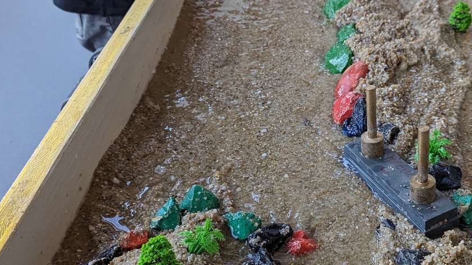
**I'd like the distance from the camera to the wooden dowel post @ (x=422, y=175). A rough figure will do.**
about 72 centimetres

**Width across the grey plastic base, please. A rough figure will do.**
about 4 centimetres

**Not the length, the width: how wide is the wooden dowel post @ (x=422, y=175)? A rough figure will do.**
about 1 centimetre

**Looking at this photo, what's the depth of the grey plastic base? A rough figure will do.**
about 76 centimetres

